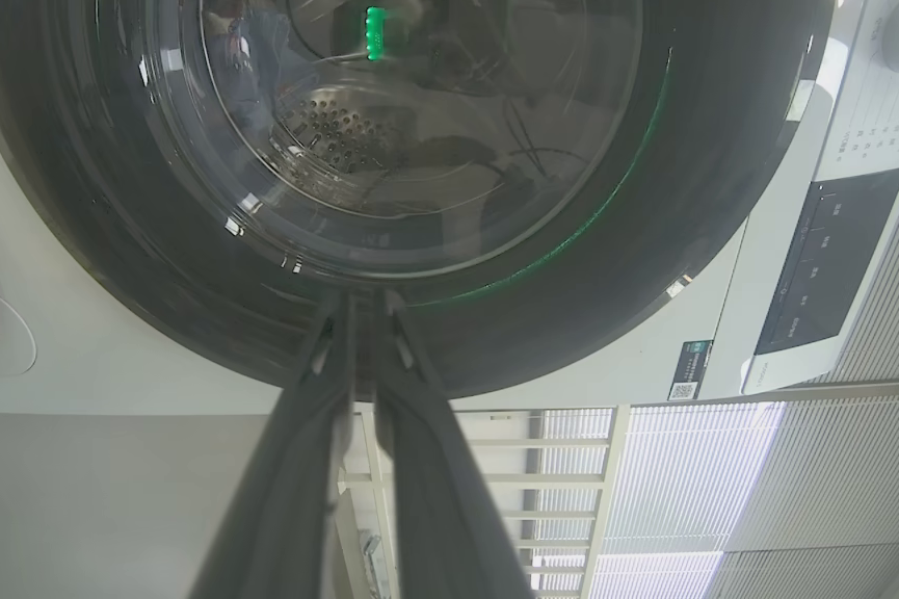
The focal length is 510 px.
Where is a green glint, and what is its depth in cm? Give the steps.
Location: (373, 9)
Edges: (373, 60), (375, 7)
Apparent span = sqrt((375 - 373)^2 + (60 - 7)^2) = 53 px
Physical span ≈ 3.6 cm
Distance = focal length * physical span / apparent span = 510 * 3.6 / 53 = 34.6 cm
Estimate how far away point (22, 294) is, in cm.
41.8
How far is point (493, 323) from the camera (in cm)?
37.2
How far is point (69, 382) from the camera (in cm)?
45.3
